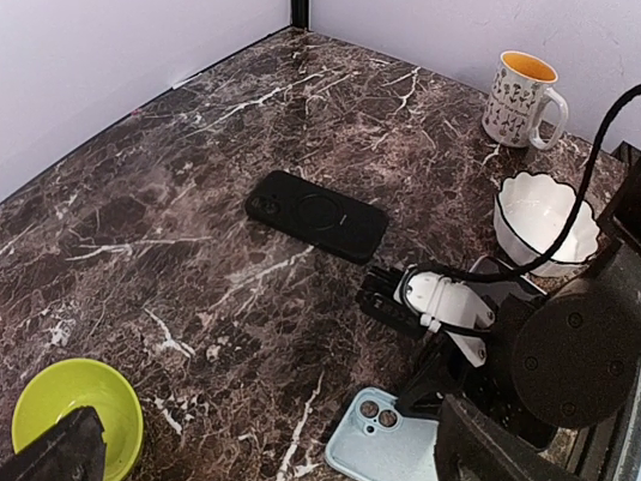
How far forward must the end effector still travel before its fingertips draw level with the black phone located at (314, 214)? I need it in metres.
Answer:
0.342 m
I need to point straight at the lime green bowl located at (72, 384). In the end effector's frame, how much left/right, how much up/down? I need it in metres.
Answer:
0.161 m left, 0.164 m down
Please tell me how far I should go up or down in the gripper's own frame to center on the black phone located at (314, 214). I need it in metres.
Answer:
0.091 m down
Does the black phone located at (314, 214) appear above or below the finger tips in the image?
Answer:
above
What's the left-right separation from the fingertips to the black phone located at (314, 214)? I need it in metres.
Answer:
0.053 m right
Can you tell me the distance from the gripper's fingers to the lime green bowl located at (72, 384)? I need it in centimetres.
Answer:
27.7 cm
